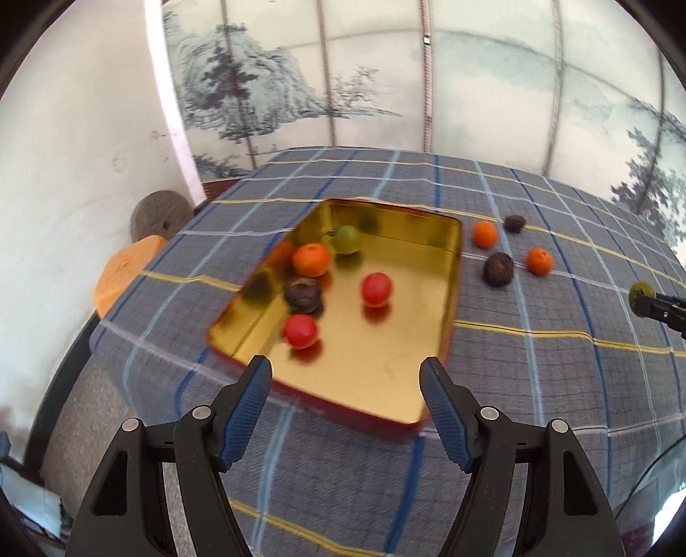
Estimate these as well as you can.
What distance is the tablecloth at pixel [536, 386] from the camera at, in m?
0.177 meters.

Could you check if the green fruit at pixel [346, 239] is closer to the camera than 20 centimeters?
No.

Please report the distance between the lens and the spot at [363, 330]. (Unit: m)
0.241 meters.

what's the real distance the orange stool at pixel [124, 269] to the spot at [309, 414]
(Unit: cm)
84.5 centimeters.

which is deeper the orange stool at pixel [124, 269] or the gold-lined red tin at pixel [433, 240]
The orange stool.

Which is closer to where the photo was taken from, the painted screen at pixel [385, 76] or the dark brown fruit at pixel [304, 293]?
The dark brown fruit.

